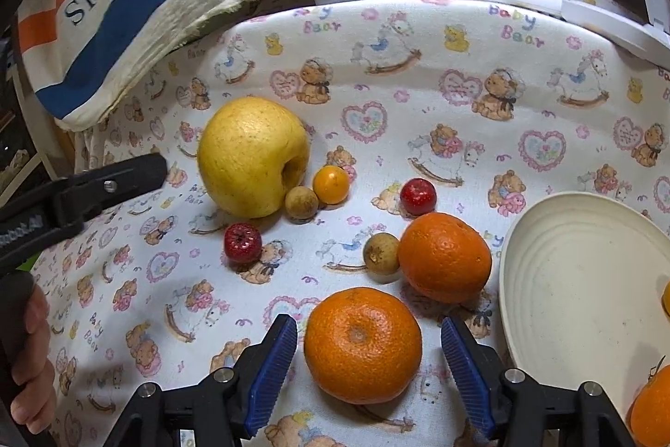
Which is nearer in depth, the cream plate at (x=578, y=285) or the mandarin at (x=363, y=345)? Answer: mandarin
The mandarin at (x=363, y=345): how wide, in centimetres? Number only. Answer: 4.7
